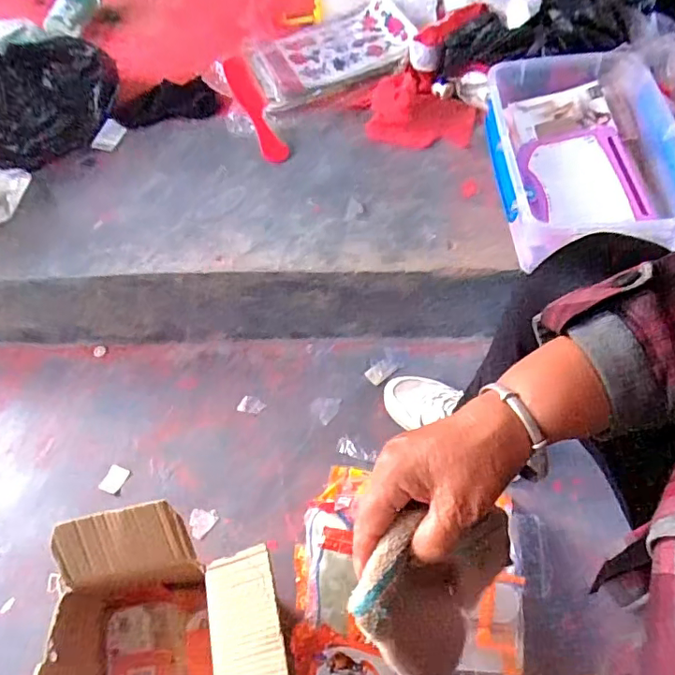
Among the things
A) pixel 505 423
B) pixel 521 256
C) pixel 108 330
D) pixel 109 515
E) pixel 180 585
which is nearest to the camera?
pixel 505 423

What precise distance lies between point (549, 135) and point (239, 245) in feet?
1.662

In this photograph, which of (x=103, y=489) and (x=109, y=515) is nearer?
(x=109, y=515)

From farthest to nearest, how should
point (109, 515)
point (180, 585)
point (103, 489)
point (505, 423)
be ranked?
point (103, 489)
point (180, 585)
point (109, 515)
point (505, 423)

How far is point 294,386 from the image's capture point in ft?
2.974

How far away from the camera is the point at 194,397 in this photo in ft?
3.024

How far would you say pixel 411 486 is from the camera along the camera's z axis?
285 mm

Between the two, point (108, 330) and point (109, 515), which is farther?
point (108, 330)

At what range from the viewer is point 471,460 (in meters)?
0.277

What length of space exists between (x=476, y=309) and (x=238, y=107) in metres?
0.603

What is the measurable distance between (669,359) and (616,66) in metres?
0.785

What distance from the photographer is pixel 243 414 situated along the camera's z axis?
889 mm

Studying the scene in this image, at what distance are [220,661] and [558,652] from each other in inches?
16.86

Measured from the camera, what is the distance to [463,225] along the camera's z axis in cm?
81.8

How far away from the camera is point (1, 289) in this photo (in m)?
0.917

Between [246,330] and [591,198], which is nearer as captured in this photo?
[591,198]

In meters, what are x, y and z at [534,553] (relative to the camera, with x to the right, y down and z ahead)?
(0.279, 0.307, 0.707)

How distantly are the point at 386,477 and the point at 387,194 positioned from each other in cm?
66.9

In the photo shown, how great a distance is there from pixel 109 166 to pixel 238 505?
66.3 centimetres

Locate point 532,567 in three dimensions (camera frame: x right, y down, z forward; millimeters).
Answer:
(273, 323, 697)

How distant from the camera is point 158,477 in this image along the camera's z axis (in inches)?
32.58

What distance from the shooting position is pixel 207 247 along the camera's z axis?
2.838ft

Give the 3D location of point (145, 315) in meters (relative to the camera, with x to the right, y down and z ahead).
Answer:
(-0.330, -0.034, 0.944)
